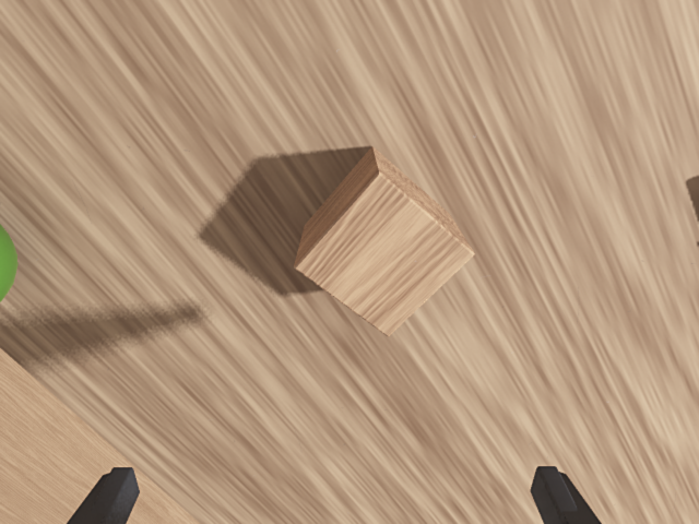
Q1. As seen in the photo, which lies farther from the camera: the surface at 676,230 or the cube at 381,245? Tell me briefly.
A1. Farther: the surface at 676,230

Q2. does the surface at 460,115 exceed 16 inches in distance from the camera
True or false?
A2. false

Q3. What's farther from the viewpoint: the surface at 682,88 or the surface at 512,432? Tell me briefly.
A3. That would be the surface at 512,432.

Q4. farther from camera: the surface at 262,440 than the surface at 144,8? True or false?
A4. true

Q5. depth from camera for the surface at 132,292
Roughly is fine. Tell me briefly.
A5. 9 inches.

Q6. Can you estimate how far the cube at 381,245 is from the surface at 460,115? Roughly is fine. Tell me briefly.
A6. Best guess: 3 inches.

